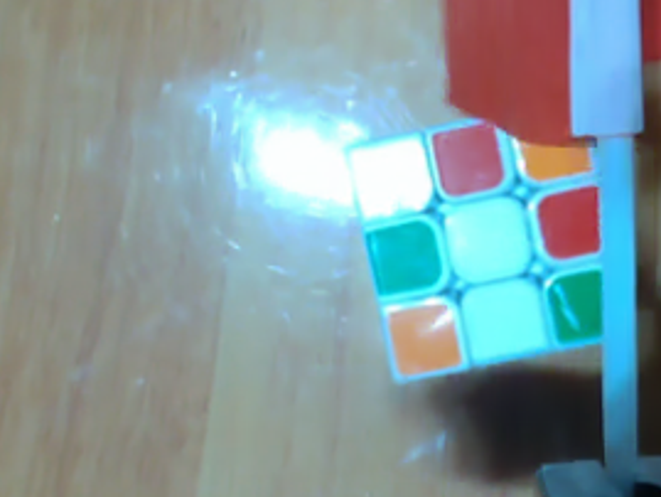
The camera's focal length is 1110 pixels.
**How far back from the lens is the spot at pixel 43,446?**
31.8 centimeters

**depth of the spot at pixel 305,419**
30.8 centimeters

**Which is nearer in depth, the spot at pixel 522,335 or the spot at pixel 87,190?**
The spot at pixel 522,335

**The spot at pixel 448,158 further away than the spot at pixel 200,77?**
No

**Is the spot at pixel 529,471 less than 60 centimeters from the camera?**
Yes

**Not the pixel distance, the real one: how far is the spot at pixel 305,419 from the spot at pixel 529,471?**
6.3 centimeters

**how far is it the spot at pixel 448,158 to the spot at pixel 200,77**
9.2 centimeters

